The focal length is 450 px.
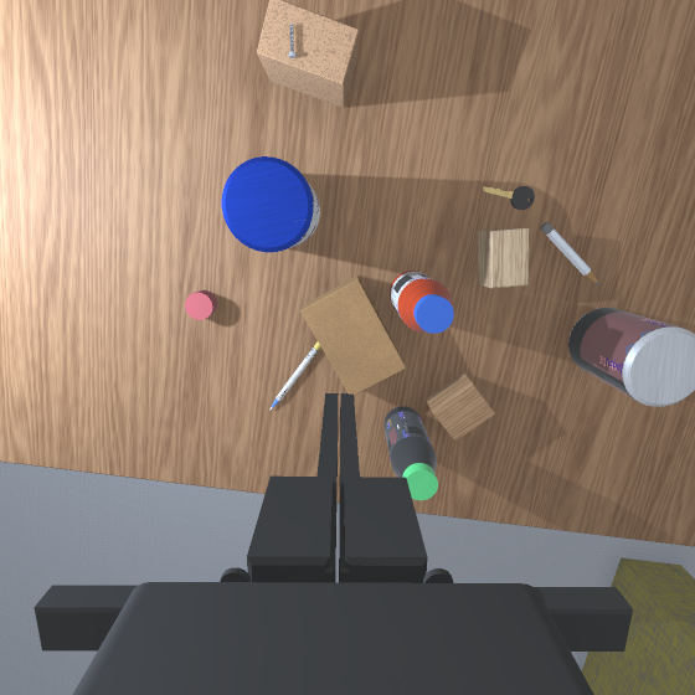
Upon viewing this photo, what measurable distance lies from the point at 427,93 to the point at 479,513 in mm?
474

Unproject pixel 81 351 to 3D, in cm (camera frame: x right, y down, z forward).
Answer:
(-29.6, 0.5, 50.4)

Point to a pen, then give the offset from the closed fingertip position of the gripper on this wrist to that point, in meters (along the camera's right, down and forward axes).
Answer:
(297, 374), offset (-0.053, 0.005, 0.332)

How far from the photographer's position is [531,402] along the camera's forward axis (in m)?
0.523

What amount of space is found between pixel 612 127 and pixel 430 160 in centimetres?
18.3

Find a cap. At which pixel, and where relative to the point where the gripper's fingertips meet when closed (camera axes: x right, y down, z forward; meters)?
[201,304], offset (-0.149, -0.069, 0.299)

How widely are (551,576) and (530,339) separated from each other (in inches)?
56.61

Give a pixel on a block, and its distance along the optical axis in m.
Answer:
(503, 257), 0.438 m

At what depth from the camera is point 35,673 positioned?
1672 mm

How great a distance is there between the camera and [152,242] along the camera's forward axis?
475 millimetres

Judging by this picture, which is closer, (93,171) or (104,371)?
(93,171)

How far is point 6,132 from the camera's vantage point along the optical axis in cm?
44.8

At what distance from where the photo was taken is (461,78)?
1.439 feet

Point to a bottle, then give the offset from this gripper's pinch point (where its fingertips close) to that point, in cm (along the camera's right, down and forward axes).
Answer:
[422, 302], offset (6.3, -6.0, 18.5)

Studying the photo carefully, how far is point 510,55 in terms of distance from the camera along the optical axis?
43.4 centimetres

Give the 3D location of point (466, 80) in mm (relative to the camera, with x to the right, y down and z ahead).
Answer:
(115, -259, 439)

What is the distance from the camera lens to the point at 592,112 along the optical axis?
17.60 inches

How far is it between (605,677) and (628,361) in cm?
173.0

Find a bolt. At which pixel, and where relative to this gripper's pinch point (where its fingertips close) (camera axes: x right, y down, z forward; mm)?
(292, 42), offset (-41, -267, 188)

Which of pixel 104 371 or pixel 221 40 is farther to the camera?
pixel 104 371

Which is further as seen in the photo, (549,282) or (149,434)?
(149,434)

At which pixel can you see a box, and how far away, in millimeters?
(353,336), 460 millimeters

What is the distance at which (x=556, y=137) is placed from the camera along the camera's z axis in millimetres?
452
